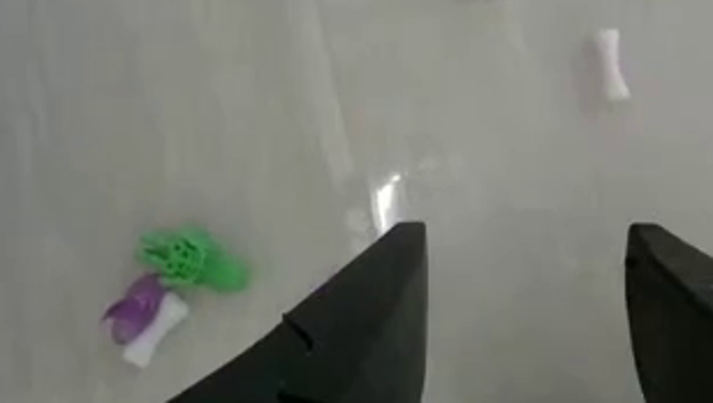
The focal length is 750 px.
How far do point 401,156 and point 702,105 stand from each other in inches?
3.94

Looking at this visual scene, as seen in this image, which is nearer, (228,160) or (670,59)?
(670,59)

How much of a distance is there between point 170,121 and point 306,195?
0.053 metres

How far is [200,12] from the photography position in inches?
10.45

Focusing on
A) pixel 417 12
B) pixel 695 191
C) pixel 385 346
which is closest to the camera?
pixel 385 346

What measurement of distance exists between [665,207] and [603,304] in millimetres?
37

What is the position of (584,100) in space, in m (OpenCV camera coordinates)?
(0.075, -0.033, 0.239)

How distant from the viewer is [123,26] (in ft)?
0.887

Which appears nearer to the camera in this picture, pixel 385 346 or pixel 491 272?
pixel 385 346

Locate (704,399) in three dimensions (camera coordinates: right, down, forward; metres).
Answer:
(0.037, 0.021, 0.078)

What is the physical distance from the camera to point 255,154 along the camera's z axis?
259 millimetres

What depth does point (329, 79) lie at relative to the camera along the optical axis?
25.5 centimetres

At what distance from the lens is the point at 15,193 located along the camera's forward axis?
0.273 m

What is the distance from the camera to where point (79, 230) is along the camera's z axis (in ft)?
0.880

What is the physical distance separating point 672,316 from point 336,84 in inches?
7.22

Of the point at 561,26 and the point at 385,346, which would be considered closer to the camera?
the point at 385,346

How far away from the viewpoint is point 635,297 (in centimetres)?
9.8

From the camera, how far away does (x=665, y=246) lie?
3.72 inches

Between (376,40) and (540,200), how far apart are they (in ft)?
0.251

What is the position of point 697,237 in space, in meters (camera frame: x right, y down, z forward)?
(0.109, 0.012, 0.229)

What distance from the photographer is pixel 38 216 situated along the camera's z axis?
271 millimetres

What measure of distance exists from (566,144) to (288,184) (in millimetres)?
92

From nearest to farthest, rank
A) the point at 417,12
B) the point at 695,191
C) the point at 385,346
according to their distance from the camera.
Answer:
1. the point at 385,346
2. the point at 695,191
3. the point at 417,12
